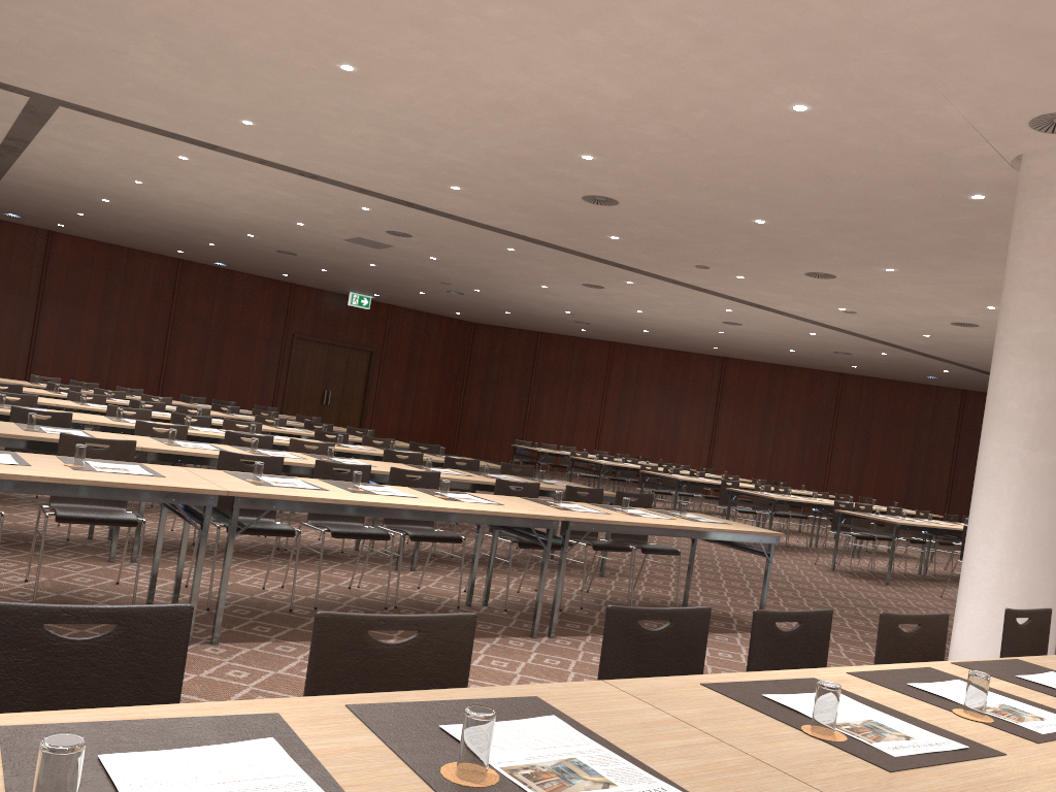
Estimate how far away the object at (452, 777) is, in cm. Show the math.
Endpoints: (440, 770), (499, 780)
Real size ≈ 10.2 cm
Apparent size = √((499 - 440)² + (780 - 770)²) = 60 px
Focal length ≈ 910 px
Depth = focal length · real size / apparent size = 910 · 10.2 / 60 = 154.7 cm
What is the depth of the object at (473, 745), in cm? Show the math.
Endpoints: (481, 706), (471, 783)
Real size ≈ 13.3 cm
Apparent size = √((481 - 471)² + (783 - 706)²) = 78 px
Depth = focal length · real size / apparent size = 910 · 13.3 / 78 = 155.2 cm
